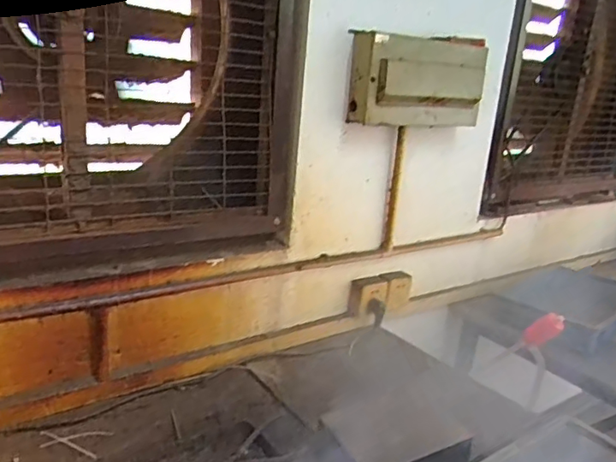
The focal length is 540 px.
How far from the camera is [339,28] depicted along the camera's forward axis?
112.7 centimetres

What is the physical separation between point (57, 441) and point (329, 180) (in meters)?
0.732

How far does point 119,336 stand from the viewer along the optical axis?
102.0 cm

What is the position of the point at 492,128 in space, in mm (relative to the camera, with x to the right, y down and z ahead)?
(524, -291, 1543)

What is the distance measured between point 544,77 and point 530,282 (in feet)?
2.625

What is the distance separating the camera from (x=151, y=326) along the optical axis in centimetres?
105.9

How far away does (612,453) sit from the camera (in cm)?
92.1

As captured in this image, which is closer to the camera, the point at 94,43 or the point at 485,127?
the point at 94,43

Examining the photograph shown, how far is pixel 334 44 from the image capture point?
3.712 ft

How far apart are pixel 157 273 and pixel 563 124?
4.940 feet

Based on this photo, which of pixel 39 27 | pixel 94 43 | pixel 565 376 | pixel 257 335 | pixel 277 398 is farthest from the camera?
pixel 565 376

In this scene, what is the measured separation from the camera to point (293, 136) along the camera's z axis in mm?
1146

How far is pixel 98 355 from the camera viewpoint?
1.003 metres

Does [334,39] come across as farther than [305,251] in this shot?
No

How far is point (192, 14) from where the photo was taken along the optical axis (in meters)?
1.284

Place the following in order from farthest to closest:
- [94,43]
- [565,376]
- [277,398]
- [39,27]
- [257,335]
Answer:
1. [565,376]
2. [257,335]
3. [277,398]
4. [94,43]
5. [39,27]

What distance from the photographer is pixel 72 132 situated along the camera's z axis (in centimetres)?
89.7

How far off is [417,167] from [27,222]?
3.206ft

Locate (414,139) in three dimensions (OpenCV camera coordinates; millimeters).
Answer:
(271, -234, 1381)

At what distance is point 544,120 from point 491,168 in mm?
460

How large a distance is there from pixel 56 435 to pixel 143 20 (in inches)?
34.80

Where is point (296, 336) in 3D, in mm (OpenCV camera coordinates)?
(-29, 267, 1370)

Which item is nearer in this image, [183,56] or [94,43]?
[94,43]
